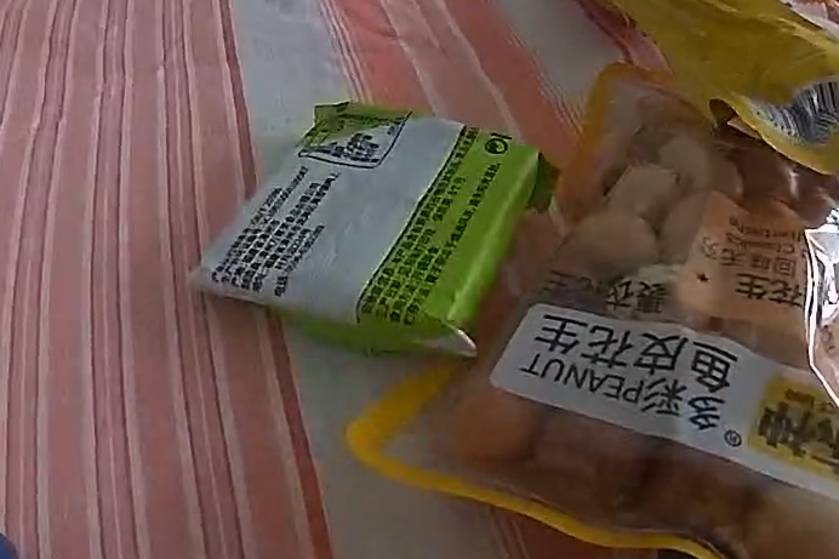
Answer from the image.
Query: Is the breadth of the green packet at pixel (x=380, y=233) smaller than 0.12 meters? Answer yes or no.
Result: Yes.
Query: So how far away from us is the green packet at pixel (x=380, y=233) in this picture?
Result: 5.3 inches.
